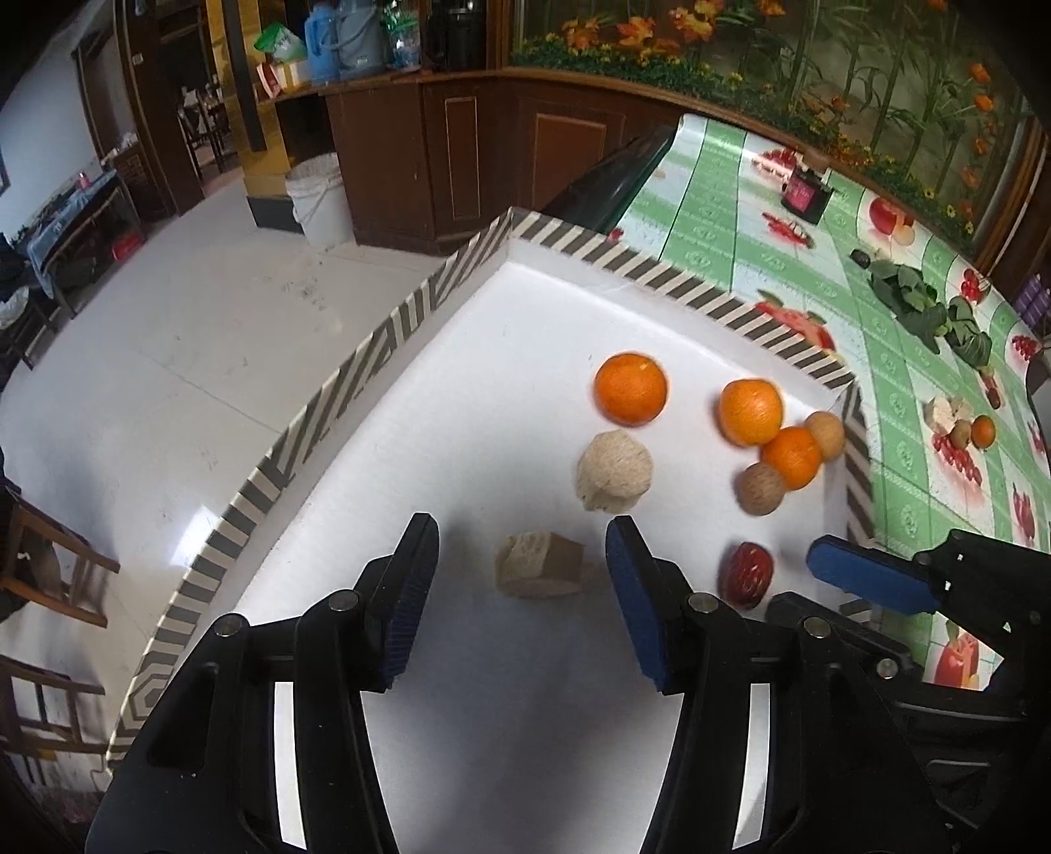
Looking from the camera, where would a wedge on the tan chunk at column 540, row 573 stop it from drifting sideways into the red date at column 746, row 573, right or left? right
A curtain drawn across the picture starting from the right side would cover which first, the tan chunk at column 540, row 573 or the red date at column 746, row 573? the red date
